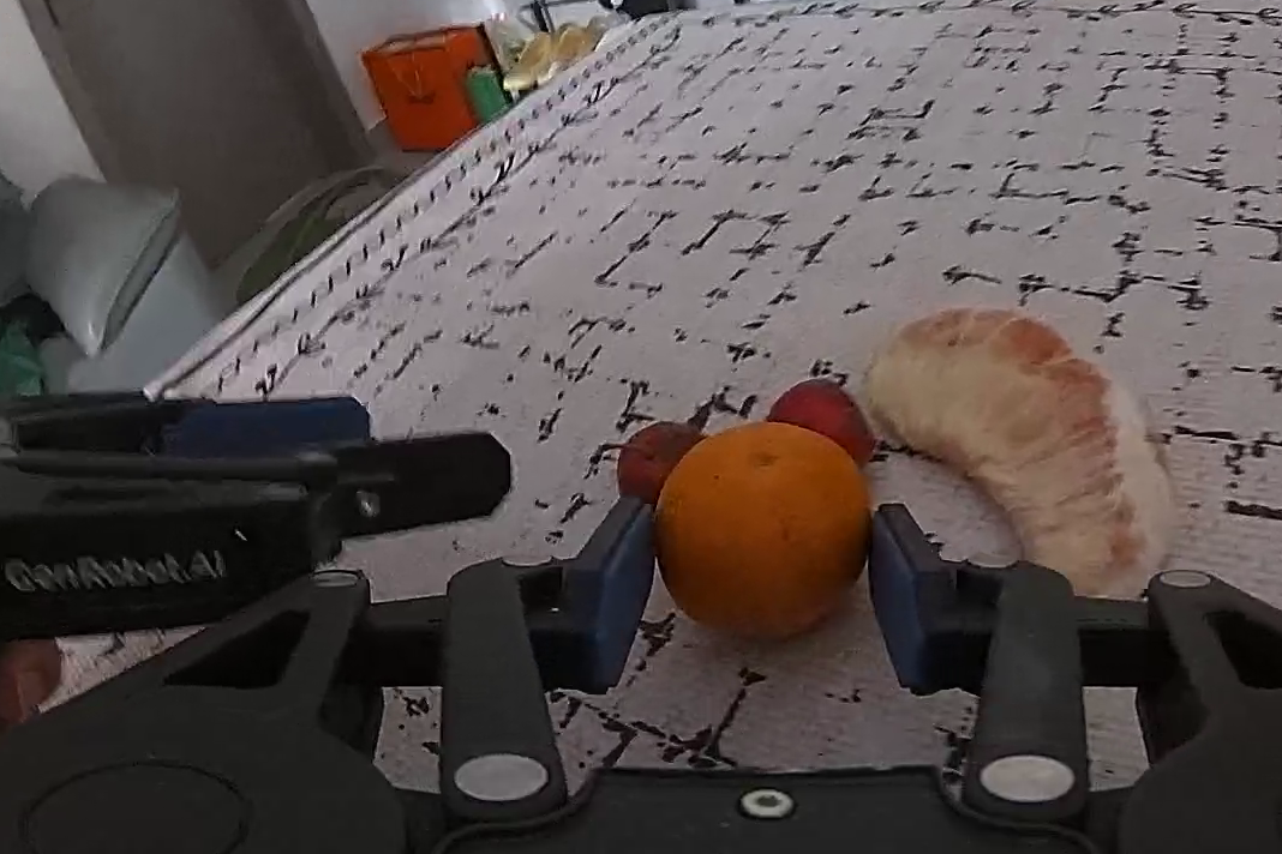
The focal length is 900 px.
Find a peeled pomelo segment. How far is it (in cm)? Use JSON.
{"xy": [1037, 455], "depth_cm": 17.3}
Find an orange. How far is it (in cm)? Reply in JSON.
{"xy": [760, 528], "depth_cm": 12.6}
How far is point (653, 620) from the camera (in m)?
0.181
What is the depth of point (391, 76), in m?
2.350
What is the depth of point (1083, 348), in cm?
20.9
